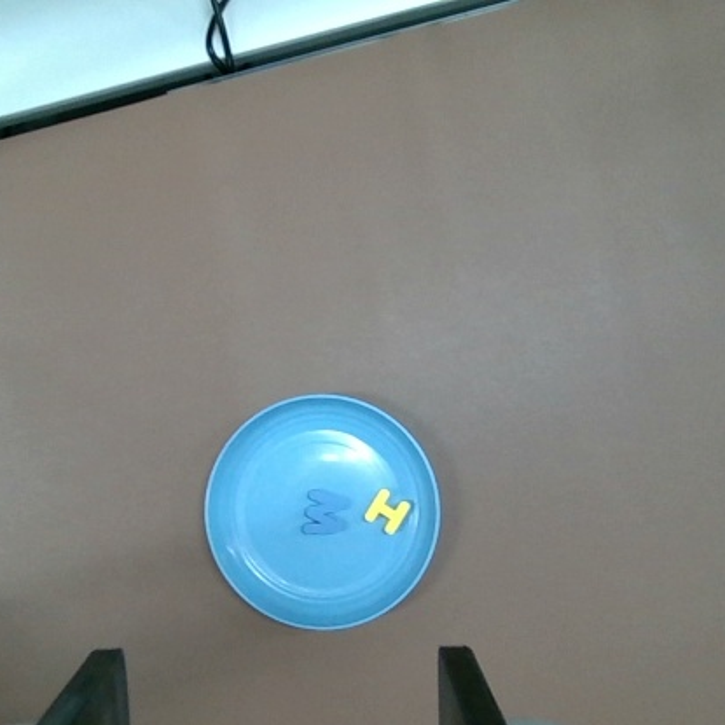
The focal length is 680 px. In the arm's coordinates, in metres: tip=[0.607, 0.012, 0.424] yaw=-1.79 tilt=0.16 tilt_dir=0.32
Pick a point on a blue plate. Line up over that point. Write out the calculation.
Blue plate: at (320, 490)
Going straight down, the gripper lands at: (352, 502)
Error right in the picture ≈ -0.027 m
Error up in the picture ≈ 0.010 m
Picture right, in the arm's axes = (cos(yaw), sin(yaw)) = (cos(-1.79), sin(-1.79)) = (-0.217, -0.976)
Picture up, in the arm's axes = (-sin(yaw), cos(yaw)) = (0.976, -0.217)
Move = error right × picture right + error up × picture up = -0.027 × (-0.217, -0.976) + 0.010 × (0.976, -0.217) = (0.016, 0.024) m
Goal = tip + move = (0.607, 0.012) + (0.016, 0.024) = (0.623, 0.036) m
Distance to move = √(0.016² + 0.024²) = 0.029 m
Already lined up (within 0.02 m)? 0.029 ≥ 0.02, so no
